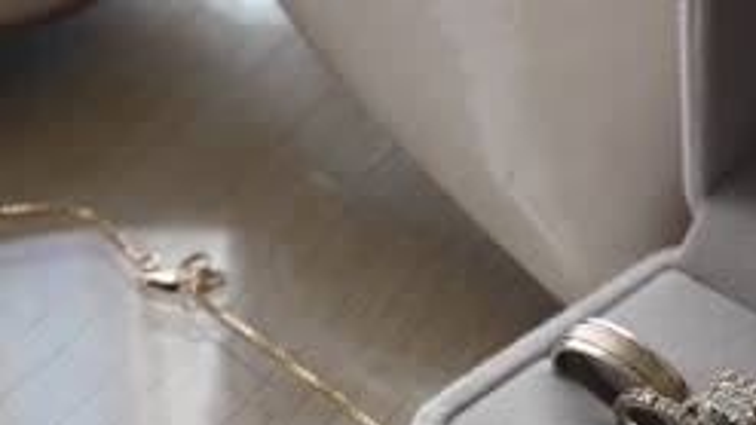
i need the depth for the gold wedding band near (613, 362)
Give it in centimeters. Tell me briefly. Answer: Measured from the camera, the gold wedding band near (613, 362) is 51.3 cm away.
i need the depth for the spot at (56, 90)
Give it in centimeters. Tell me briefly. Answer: Measured from the camera, the spot at (56, 90) is 61.8 cm away.
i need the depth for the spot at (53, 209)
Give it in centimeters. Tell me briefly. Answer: Measured from the camera, the spot at (53, 209) is 59.1 cm away.
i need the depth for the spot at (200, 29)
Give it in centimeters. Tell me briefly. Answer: Measured from the camera, the spot at (200, 29) is 63.3 cm away.
